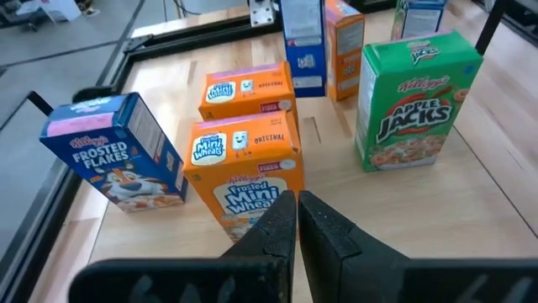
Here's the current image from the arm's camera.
What's the distance to the orange cereal box at [250, 91] from the camera position? Tell me briefly. The z-distance from the camera to the orange cereal box at [250, 91] is 20.1cm.
How long is the blue cereal box at [102, 134] please? Tell me briefly. Judging from the image, the blue cereal box at [102, 134] is about 13.0cm long.
Guess how far the small green cardboard cereal box at [419, 71] is from the lens. Tell me briefly. The distance between the lens and the small green cardboard cereal box at [419, 71] is 19.3cm.
